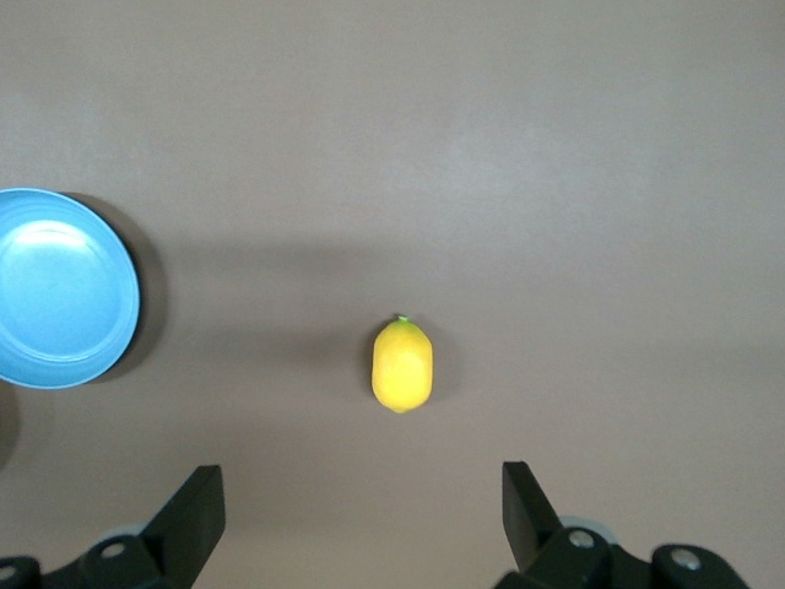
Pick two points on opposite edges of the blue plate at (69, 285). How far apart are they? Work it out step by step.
True size ≈ 18.5 cm
Opposite edges: (69, 199), (69, 385)
Apparent size = 385 - 199 = 186 px
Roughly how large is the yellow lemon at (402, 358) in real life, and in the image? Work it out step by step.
True size ≈ 9.1 cm
Opposite edges: (402, 315), (402, 412)
Apparent size = 412 - 315 = 97 px
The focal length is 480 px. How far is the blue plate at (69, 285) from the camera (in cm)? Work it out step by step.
Distance = focal length × true size / apparent size = 480 × 18.5 / 186 = 47.7 cm
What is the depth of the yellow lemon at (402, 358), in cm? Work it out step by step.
Distance = focal length × true size / apparent size = 480 × 9.1 / 97 = 45.0 cm
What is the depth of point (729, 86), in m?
0.439
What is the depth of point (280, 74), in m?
0.444
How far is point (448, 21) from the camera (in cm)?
43.3
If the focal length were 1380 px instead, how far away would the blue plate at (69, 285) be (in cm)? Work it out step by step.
Distance = focal length × true size / apparent size = 1380 × 18.5 / 186 = 137.3 cm
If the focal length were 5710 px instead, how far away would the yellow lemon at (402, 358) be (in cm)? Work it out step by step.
Distance = focal length × true size / apparent size = 5710 × 9.1 / 97 = 535.7 cm
